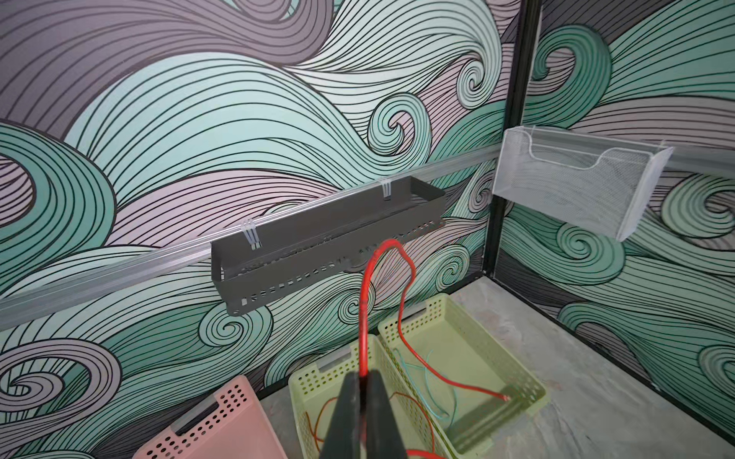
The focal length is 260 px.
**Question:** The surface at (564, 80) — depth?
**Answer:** Estimated at 0.547 meters.

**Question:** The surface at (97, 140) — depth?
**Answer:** Estimated at 0.341 meters.

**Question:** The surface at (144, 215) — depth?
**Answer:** Estimated at 0.398 meters.

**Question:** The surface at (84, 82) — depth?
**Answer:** Estimated at 0.315 meters.

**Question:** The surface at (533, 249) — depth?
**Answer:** Estimated at 0.730 meters.

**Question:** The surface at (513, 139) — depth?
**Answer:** Estimated at 0.585 meters.

